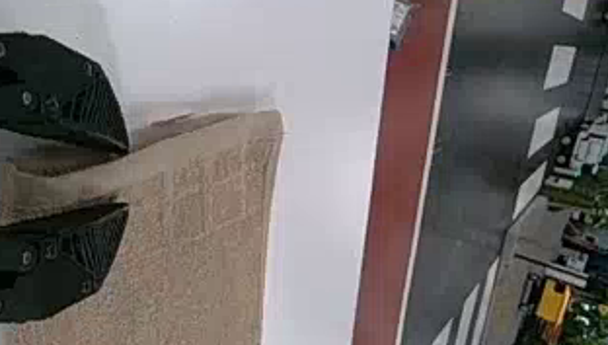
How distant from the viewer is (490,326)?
670.2 centimetres

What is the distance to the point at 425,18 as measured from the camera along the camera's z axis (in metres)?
2.427

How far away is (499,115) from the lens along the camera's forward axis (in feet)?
14.031

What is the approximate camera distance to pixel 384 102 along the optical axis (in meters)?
2.295

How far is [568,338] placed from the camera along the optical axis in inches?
383.63

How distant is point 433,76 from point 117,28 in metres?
2.732

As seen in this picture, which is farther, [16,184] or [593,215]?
[593,215]

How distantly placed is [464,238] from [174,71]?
448.9 cm

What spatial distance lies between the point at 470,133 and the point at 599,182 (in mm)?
6192

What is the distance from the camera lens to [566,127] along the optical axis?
8.330 meters

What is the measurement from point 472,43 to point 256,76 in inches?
127.63

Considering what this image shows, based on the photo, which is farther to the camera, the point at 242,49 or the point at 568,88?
the point at 568,88

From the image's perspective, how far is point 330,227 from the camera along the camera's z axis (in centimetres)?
40.9

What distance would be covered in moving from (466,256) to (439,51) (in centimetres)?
267.3

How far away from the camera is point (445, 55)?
9.152 ft

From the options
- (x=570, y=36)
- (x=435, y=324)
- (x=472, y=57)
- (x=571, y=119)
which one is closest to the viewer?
(x=472, y=57)

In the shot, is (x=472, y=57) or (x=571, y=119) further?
(x=571, y=119)

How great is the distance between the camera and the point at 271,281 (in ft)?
1.166

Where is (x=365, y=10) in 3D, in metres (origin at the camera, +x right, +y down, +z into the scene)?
(0.052, -0.140, 0.372)

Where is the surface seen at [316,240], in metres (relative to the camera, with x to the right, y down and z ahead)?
(0.011, 0.064, 0.396)

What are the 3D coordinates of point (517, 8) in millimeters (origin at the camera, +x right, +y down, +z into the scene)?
(1867, -1442, 3863)

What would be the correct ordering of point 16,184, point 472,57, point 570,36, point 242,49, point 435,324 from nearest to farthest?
point 16,184 → point 242,49 → point 472,57 → point 435,324 → point 570,36

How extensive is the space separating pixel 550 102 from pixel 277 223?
7043 millimetres
